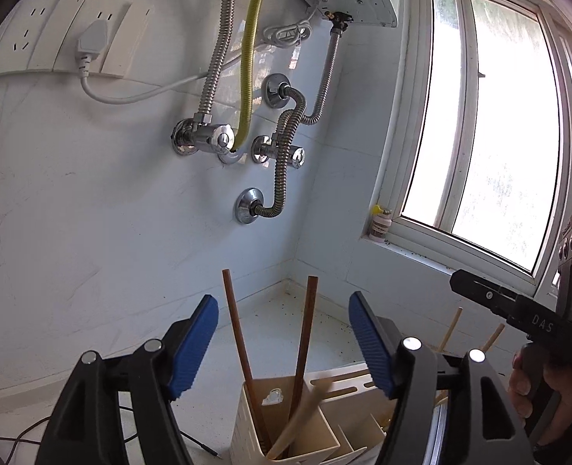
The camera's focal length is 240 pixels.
is the small bottle at (379,224) behind point (95,286) depth-wise
(yes/no) yes
Point (187,95) is how far from the camera? I'd say 23.7 cm.
Which is at less depth: point (485,295) or point (139,341)? Looks like point (485,295).
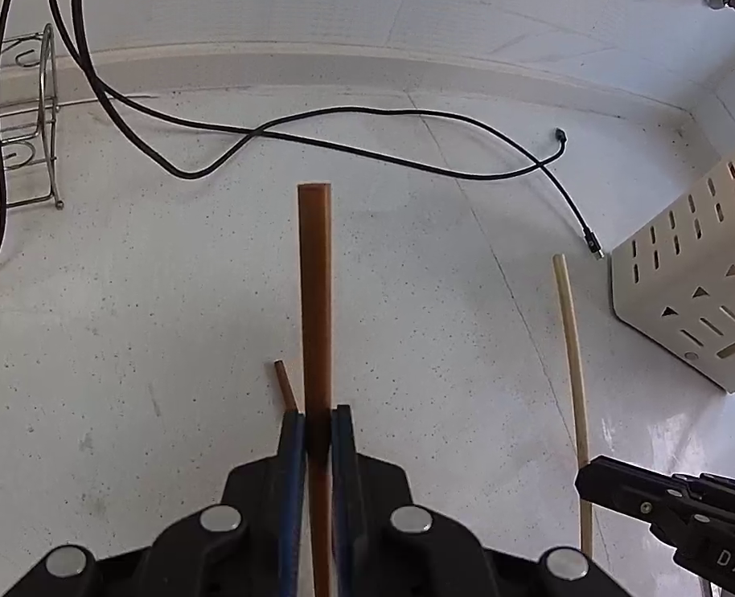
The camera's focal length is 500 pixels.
is point (378,454) behind the worktop at (89,370) depth-wise
(yes/no) yes
Point (9,357) is how far from the camera? I'd say 21.4 cm.
Which is at less depth: point (200,175) or point (574,278)? Looks like point (200,175).
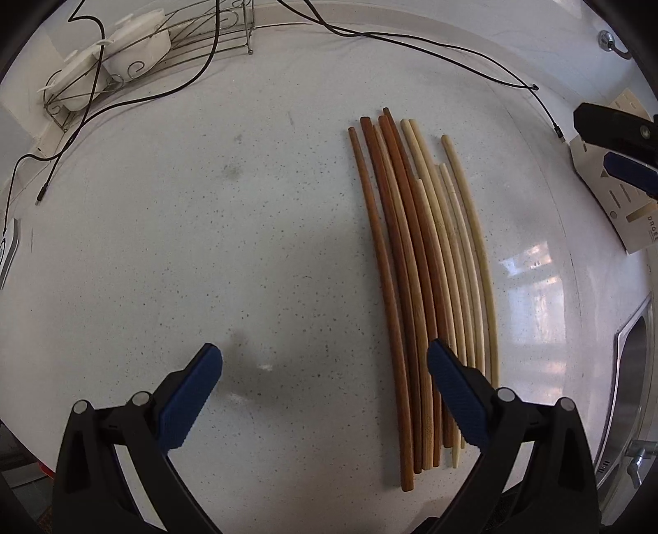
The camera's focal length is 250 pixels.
is point (426,388) behind point (536,279) depth-wise
(yes/no) no
The white speckled counter at (205,246) is how far from the camera? I'd say 14.3 cm.
Which is at less depth: point (390,212) or point (337,82)? Looks like point (390,212).
